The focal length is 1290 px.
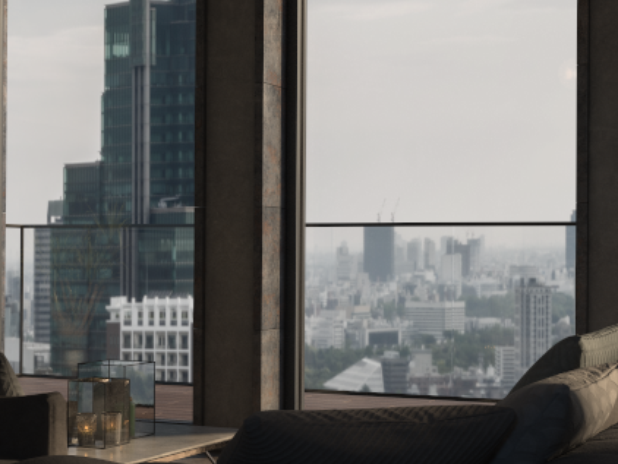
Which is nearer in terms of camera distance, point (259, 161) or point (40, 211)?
point (259, 161)

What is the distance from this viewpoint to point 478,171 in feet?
20.1

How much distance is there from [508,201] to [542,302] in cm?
50

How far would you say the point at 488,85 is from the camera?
20.1ft

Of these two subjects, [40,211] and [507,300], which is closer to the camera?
[507,300]

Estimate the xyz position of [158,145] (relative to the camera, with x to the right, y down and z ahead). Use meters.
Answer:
(-0.80, -0.46, 6.88)

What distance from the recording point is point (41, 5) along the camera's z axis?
7.21 metres

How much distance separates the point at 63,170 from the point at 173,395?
140cm

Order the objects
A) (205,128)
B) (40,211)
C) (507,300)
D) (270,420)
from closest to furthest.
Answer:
(270,420)
(507,300)
(205,128)
(40,211)

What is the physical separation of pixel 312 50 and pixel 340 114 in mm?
365

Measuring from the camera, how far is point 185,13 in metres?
6.83

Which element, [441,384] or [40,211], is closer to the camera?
[441,384]

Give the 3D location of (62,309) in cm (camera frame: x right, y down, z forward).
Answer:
(-136, 43, 712)

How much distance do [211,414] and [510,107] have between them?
6.86ft

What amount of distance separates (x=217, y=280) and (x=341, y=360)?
2.41 feet

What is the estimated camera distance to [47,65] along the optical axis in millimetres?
7192

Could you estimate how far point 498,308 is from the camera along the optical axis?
6076 mm

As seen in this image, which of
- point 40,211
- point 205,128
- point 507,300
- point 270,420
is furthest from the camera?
point 40,211

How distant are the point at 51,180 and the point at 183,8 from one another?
1224 mm

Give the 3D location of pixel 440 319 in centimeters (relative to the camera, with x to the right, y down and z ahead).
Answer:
(63, 42, 620)

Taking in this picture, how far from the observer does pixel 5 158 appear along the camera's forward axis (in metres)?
7.30

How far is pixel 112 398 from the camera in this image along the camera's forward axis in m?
4.29

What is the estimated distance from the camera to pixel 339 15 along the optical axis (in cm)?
645
